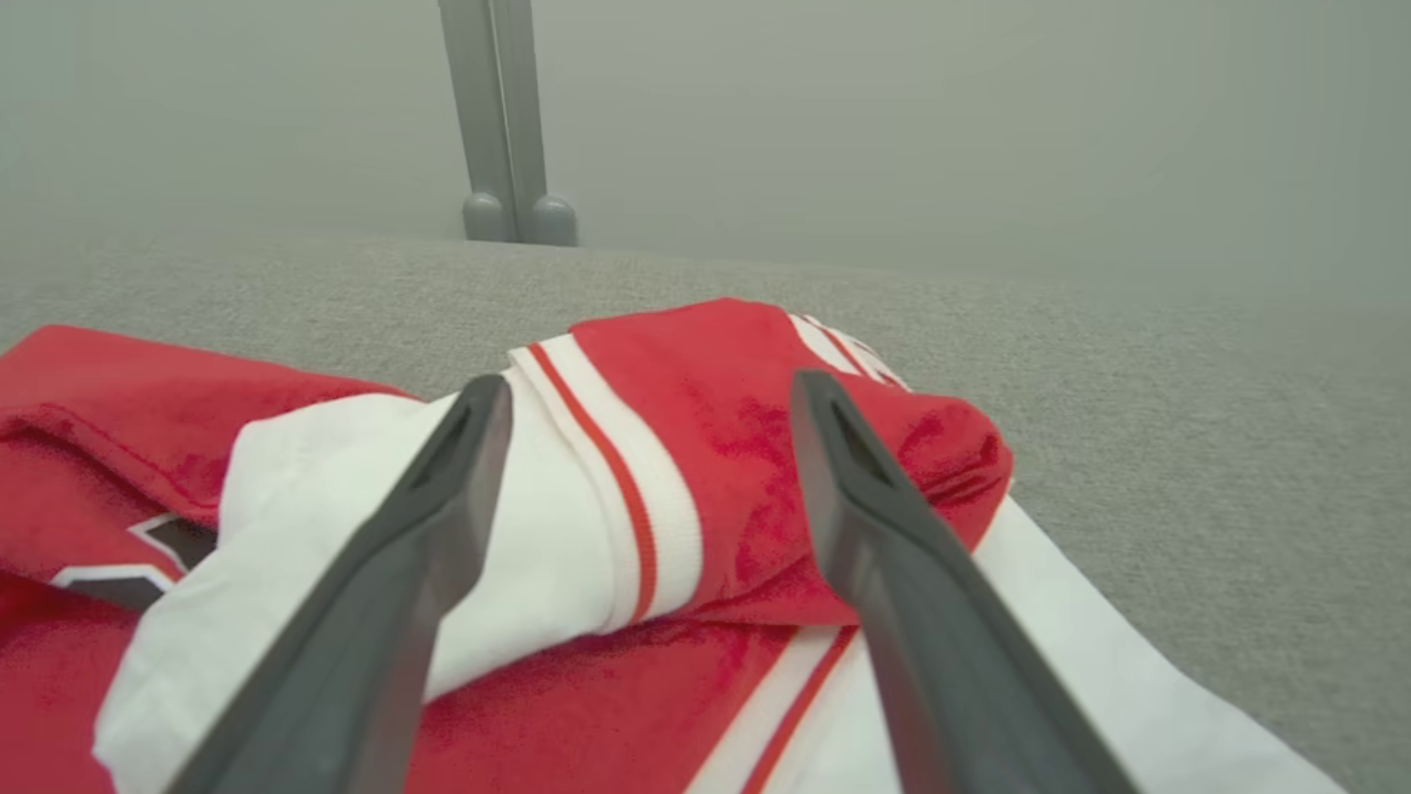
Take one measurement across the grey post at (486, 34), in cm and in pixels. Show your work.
Actual size ~ 7.4 cm
Edges: (444, 40), (533, 28)
Size in the image = sqrt((533 - 444)**2 + (40 - 28)**2) = 90 px
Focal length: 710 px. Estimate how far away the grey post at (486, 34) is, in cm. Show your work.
Distance from the camera = focal length * actual size / size in the image = 710 * 7.4 / 90 = 58.4 cm
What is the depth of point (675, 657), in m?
0.161
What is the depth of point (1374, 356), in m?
0.272
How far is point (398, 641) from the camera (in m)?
0.069
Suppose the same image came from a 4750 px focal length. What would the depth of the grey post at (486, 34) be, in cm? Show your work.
Distance from the camera = focal length * actual size / size in the image = 4750 * 7.4 / 90 = 390.6 cm
